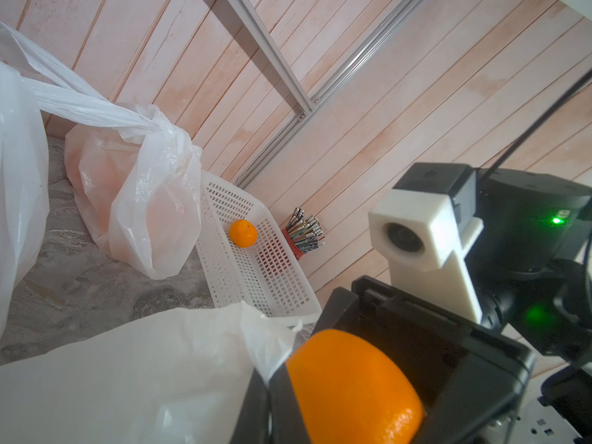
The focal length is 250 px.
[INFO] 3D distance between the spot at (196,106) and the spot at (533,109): 801 millimeters.
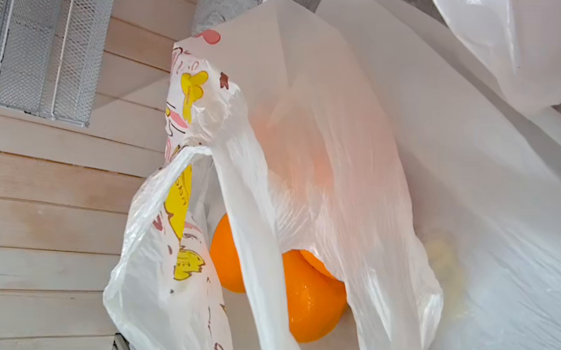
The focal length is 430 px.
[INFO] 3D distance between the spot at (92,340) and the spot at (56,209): 234 millimeters.
